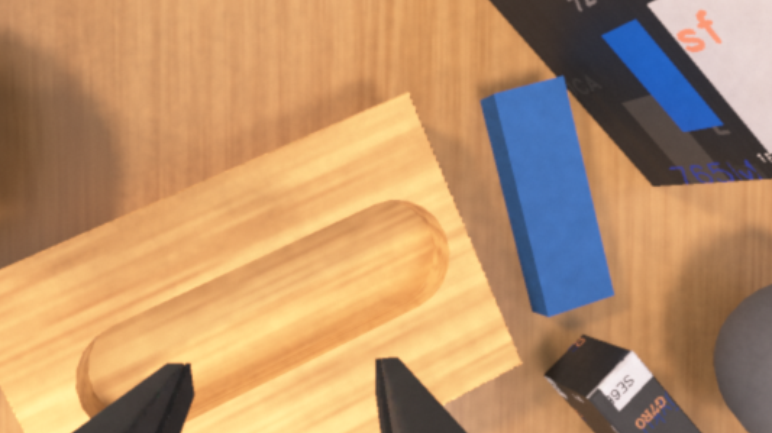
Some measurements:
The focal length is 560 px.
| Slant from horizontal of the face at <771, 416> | 78 deg |
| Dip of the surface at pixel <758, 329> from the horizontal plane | 89 deg |
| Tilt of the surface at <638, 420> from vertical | 90 deg |
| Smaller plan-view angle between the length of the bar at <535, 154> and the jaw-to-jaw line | 76 deg |
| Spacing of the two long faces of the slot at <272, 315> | 3.4 cm |
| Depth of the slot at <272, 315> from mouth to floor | 1.4 cm |
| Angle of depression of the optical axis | 75 deg |
